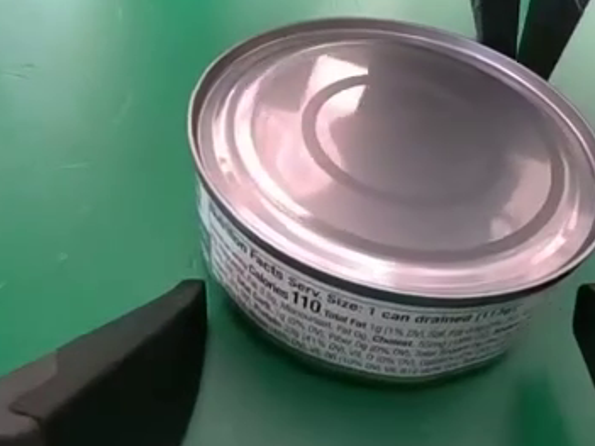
(1) Figure out the distance from the fingertips to the silver-topped can. Report lengths in cm. A rough figure will do. Spell it out.
Solution: Three centimetres.
